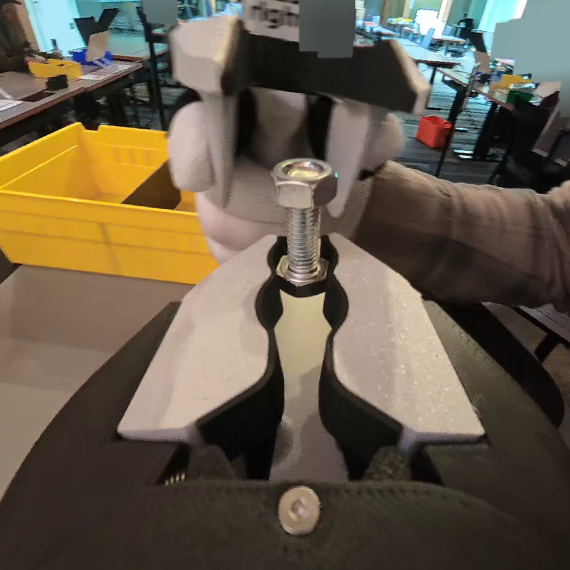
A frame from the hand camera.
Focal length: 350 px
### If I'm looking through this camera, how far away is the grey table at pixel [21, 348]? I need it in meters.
0.331

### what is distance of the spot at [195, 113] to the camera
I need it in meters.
0.115

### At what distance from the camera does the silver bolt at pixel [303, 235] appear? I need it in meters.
0.099

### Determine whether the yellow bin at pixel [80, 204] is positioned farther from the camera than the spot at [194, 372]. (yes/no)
Yes

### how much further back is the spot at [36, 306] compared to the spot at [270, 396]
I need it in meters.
0.298

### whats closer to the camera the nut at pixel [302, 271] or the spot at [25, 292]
nut at pixel [302, 271]

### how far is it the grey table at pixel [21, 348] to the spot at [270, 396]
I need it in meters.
0.350

